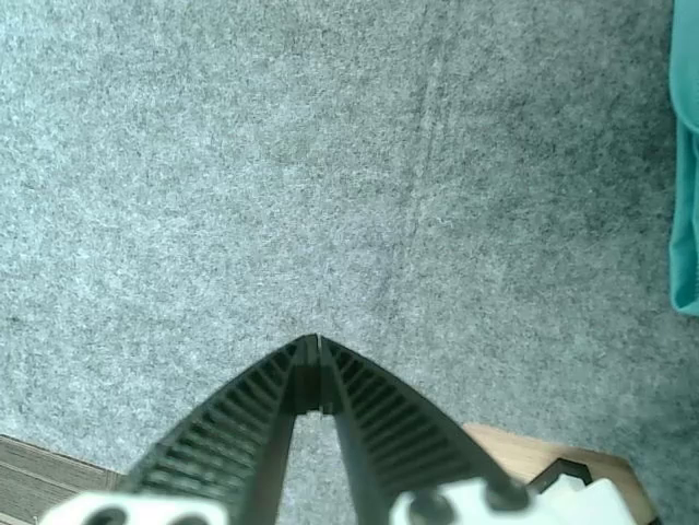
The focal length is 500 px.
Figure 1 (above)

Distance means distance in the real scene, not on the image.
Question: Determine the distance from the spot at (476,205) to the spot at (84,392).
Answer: ~19.3 cm

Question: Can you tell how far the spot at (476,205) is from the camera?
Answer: Roughly 19.3 cm from the viewpoint.

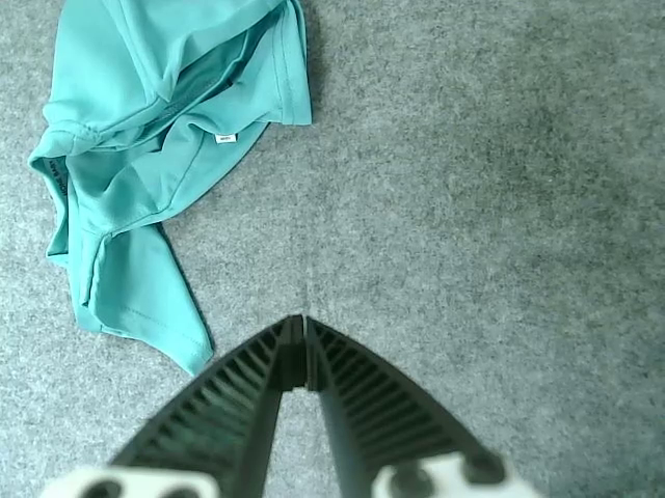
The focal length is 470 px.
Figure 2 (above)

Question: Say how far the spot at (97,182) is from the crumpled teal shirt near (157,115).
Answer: Best guess: 4.6 cm.

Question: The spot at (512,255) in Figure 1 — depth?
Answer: The spot at (512,255) in Figure 1 sits about 19.3 cm away.

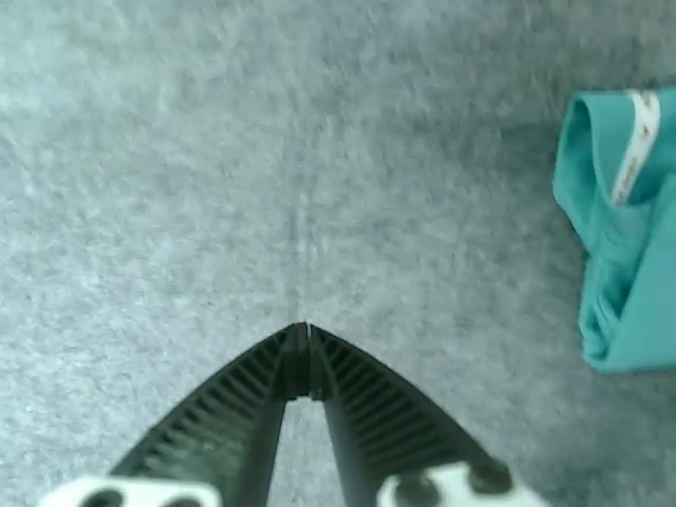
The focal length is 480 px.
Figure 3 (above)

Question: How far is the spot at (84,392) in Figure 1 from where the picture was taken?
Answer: Approximately 22.9 cm.

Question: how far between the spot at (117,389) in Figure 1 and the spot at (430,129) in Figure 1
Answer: My estimate is 17.9 cm.

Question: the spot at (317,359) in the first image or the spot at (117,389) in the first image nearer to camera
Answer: Closer: the spot at (317,359) in the first image

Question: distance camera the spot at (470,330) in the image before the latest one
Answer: About 23.2 cm.

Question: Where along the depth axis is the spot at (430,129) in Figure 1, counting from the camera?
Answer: Estimated at 19.2 cm.

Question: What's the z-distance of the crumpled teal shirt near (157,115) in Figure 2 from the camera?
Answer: Maybe 22.6 cm.

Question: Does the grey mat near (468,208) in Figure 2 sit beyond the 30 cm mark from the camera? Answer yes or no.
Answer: no

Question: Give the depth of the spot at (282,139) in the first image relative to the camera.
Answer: I'd estimate 19.8 cm.

